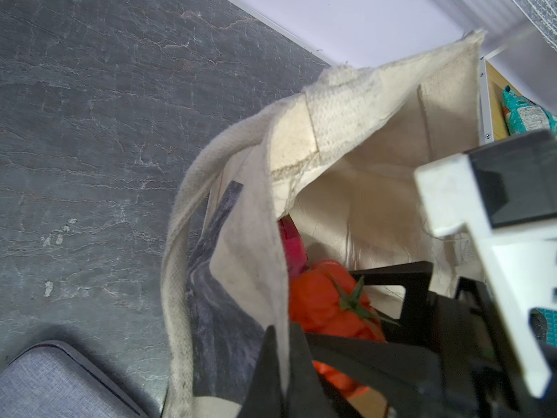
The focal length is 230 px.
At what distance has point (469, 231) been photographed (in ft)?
0.307

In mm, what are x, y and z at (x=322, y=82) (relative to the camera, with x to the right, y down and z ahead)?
(18, -49, 96)

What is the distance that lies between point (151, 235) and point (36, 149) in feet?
0.495

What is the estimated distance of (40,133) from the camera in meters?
0.266

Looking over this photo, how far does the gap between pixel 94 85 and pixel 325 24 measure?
413 millimetres

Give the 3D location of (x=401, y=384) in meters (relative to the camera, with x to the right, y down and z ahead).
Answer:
(0.048, 0.064, 0.093)

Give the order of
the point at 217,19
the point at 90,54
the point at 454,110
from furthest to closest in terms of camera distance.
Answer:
the point at 217,19 → the point at 90,54 → the point at 454,110

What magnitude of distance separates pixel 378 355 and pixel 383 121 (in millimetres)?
98

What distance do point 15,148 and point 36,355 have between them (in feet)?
0.662

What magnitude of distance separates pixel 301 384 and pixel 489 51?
660mm

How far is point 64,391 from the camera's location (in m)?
0.212

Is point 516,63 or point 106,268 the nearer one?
point 106,268

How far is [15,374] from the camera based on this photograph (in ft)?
0.676

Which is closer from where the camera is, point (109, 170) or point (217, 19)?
point (109, 170)

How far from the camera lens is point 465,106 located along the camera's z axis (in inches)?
5.50

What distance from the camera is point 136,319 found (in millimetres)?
273

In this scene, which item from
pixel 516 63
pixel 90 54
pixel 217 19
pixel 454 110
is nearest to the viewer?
pixel 454 110

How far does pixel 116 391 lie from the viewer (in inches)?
9.47

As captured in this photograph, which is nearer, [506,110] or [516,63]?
[506,110]

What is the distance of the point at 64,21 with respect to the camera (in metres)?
0.298

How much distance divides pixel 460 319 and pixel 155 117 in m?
0.373

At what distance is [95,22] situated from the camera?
0.313 metres

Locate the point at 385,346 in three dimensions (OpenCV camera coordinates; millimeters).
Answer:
(47, 57, 105)
